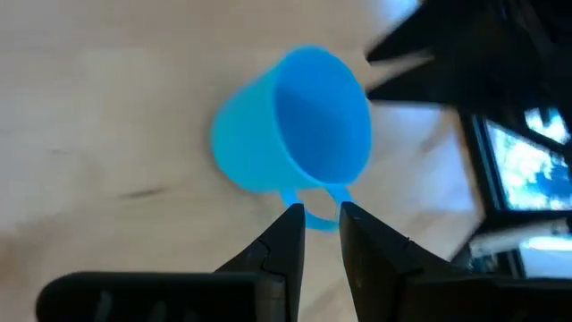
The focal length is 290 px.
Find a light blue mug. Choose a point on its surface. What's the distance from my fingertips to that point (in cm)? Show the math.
Where the fingertips would meet: pixel (315, 214), depth: about 11.0 cm
Light blue mug: pixel (318, 155), depth: about 21.7 cm
Forward = object depth - fingertip depth = 21.7 - 11.0 = 10.7 cm
Right of the fingertips: about 1.2 cm
Down from the fingertips: about -2.6 cm
Distance = sqrt(forward^2 + right^2 + down^2) = sqrt(10.7^2 + 1.2^2 + (-2.6)^2) = 11.1 cm
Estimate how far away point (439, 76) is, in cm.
15.2
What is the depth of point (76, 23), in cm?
17.9
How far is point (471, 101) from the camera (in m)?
0.152
